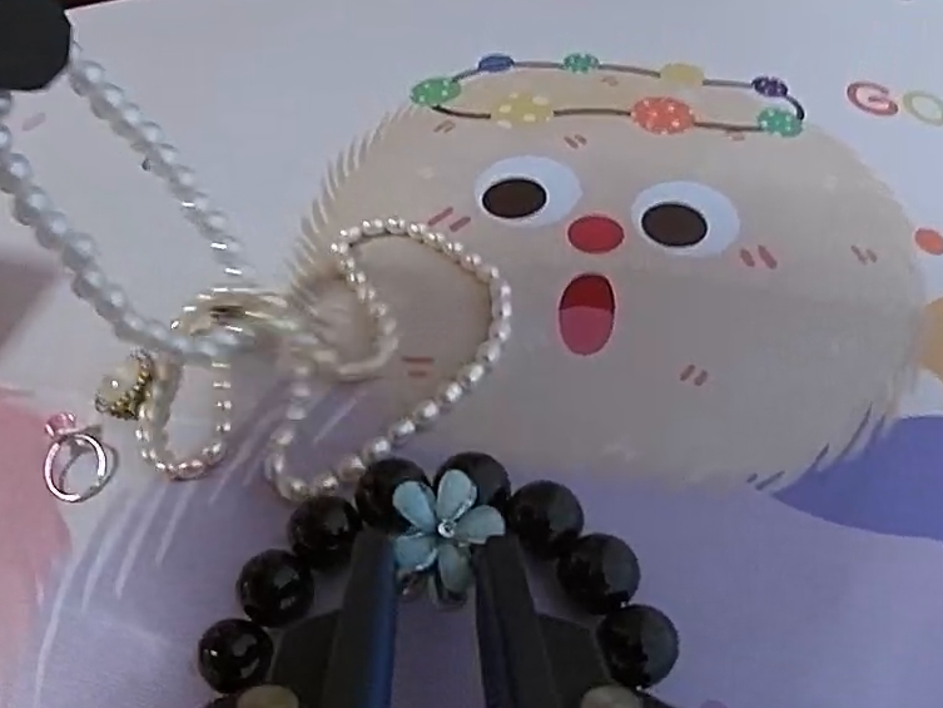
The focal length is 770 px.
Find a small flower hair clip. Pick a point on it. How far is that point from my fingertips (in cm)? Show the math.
Where the fingertips would meet: pixel (440, 568), depth ≈ 12.9 cm
Small flower hair clip: pixel (447, 520), depth ≈ 13.8 cm
Forward = object depth − fingertip depth = 13.8 − 12.9 = 0.9 cm
Right of the fingertips ≈ 0.1 cm
Down from the fingertips ≈ -0.7 cm
Total distance = √(forward² + right² + down²) = √(0.9² + 0.1² + (-0.7)²) = 1.1 cm
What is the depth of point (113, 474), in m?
0.173
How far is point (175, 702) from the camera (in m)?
0.137
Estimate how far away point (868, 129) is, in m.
0.214
